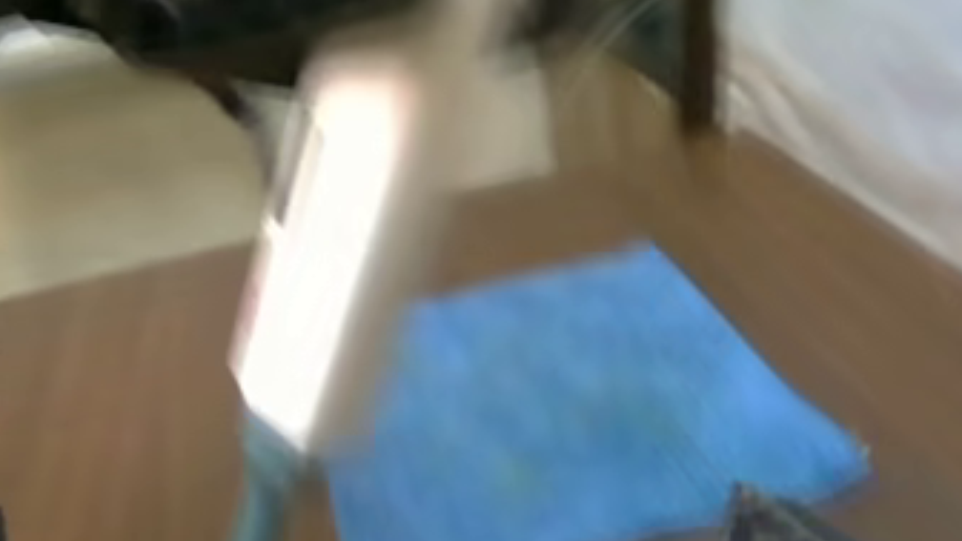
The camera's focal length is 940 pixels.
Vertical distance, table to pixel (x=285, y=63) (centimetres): 37.0
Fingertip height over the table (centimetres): 35.1
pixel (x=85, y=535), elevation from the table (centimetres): 0.0
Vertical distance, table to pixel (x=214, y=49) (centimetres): 37.3
